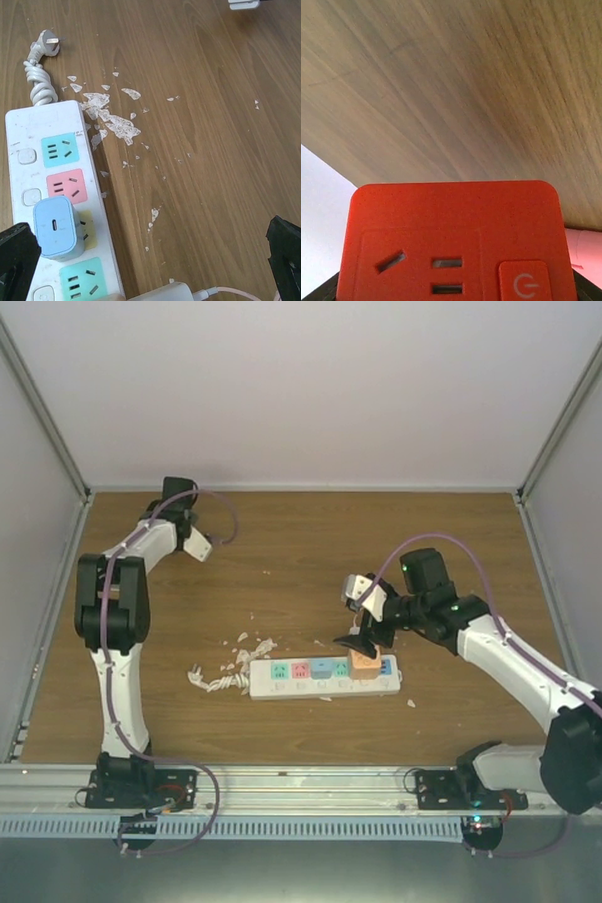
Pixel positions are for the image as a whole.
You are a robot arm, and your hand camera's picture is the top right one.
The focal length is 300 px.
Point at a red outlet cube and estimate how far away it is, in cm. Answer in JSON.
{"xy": [453, 274], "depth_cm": 6.9}
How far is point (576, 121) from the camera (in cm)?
9.0
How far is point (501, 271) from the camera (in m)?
0.069
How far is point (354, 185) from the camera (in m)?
0.255
